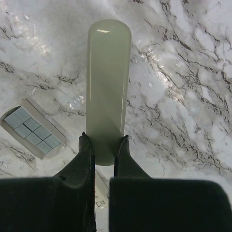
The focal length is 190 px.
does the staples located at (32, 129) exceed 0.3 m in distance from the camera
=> No.
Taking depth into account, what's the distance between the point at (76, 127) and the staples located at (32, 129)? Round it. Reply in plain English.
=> The distance separating the point at (76, 127) and the staples located at (32, 129) is roughly 0.04 m.
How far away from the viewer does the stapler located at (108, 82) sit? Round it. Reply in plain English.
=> In this image, the depth of the stapler located at (108, 82) is roughly 0.12 m.
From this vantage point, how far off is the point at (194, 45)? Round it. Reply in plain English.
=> The range from the camera to the point at (194, 45) is 0.16 m.
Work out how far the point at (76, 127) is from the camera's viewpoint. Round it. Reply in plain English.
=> The estimated depth of the point at (76, 127) from the camera is 0.19 m.
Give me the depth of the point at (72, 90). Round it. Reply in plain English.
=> In camera coordinates, the point at (72, 90) has a depth of 0.17 m.
